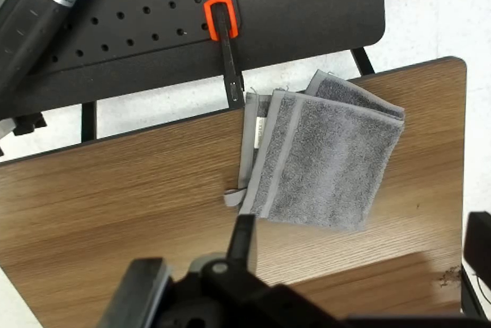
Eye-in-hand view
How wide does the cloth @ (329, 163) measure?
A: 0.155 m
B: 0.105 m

A

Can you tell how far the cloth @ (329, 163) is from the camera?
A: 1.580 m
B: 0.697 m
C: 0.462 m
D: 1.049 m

C

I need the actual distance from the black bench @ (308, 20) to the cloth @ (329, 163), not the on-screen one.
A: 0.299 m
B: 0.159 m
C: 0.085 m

B

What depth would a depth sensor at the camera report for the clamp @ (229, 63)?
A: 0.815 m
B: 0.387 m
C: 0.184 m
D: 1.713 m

B

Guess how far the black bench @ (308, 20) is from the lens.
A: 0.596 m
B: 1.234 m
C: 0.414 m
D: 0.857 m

C

